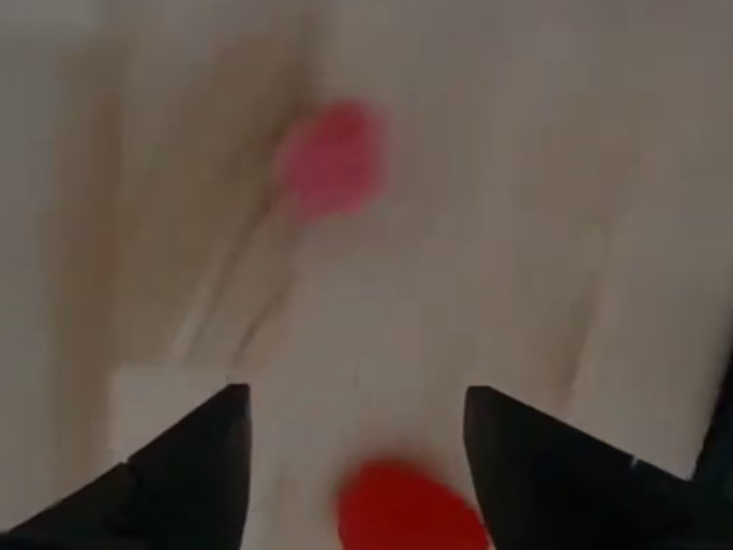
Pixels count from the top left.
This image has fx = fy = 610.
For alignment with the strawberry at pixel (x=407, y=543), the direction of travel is right.
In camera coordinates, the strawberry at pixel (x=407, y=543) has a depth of one hundred sixty-one millimetres.
